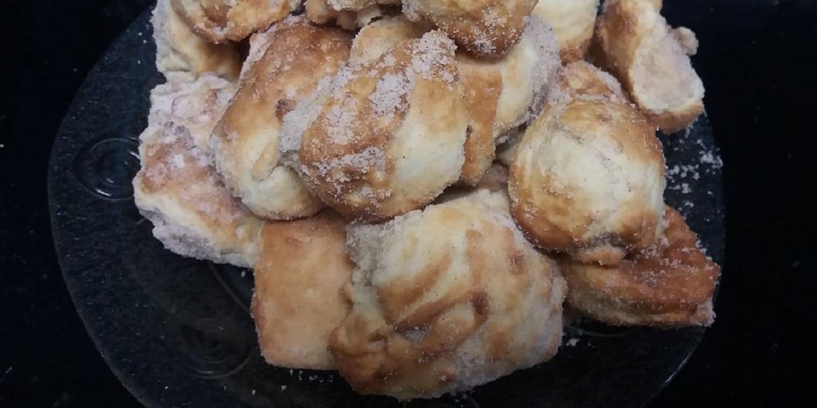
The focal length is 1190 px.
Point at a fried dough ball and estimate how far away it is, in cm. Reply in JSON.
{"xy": [446, 301], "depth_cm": 34.2}
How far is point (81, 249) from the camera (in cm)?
39.2
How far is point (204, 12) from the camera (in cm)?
39.0
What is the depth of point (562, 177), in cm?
35.0
